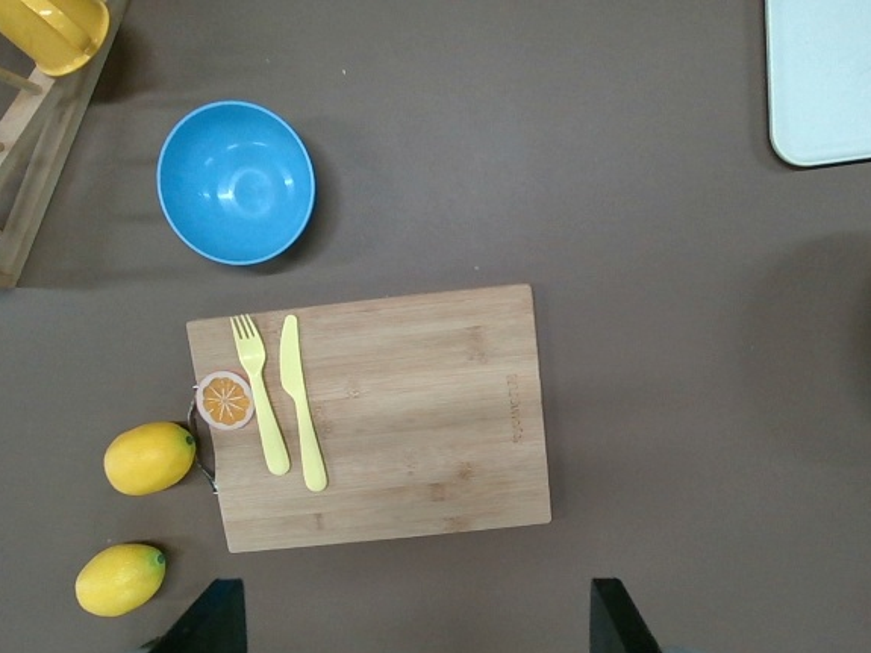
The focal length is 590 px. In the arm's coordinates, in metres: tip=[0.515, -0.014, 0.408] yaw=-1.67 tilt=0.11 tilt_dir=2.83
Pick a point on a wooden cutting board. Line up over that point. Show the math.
Wooden cutting board: pixel (423, 382)
Where the gripper would land: (455, 352)
Error right in the picture ≈ -0.031 m
Error up in the picture ≈ -0.029 m
Picture right, in the arm's axes = (cos(yaw), sin(yaw)) = (cos(-1.67), sin(-1.67)) = (-0.099, -0.995)
Picture up, in the arm's axes = (-sin(yaw), cos(yaw)) = (0.995, -0.099)
Move = error right * picture right + error up * picture up = -0.031 * (-0.099, -0.995) + (-0.029) * (0.995, -0.099) = (-0.026, 0.034) m
New position = tip + move = (0.515, -0.014) + (-0.026, 0.034) = (0.489, 0.020) m
Distance to move = sqrt((-0.026)^2 + 0.034^2) = 0.043 m
Already lined up (within 0.02 m)? 0.043 >= 0.02, so no
